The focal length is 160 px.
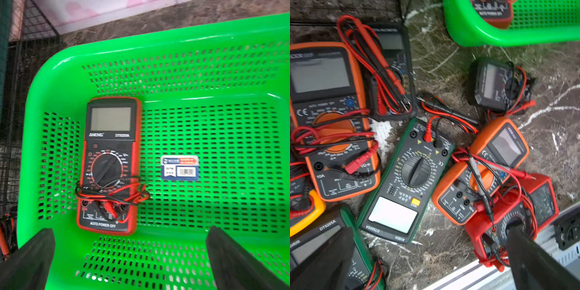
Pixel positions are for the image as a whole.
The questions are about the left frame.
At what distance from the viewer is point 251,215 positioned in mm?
237

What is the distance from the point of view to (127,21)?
29.5 cm

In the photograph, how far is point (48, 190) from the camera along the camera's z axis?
203 millimetres

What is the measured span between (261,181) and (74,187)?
0.272 meters

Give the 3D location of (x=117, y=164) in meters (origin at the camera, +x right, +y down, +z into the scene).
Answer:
(-0.041, 0.025, 0.228)

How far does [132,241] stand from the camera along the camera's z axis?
0.233 m

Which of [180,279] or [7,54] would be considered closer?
[180,279]

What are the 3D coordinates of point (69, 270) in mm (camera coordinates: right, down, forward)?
(-88, 135, 180)

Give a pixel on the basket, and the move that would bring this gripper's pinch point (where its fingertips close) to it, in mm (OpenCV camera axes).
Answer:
(238, 175), offset (139, -10, 149)

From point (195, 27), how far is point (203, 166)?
166mm

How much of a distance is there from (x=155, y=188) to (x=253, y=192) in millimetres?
133

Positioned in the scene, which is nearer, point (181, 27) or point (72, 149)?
point (72, 149)

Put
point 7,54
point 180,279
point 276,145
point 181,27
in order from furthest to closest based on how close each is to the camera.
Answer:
point 181,27
point 276,145
point 7,54
point 180,279

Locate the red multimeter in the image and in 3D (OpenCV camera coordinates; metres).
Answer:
[111, 166], at (-0.049, 0.027, 0.225)

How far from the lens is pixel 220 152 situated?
0.831 feet

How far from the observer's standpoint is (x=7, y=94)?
0.207 m

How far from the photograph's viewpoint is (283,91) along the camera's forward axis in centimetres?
24.2

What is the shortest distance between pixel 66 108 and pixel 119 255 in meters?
0.207

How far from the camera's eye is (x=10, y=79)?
210 mm
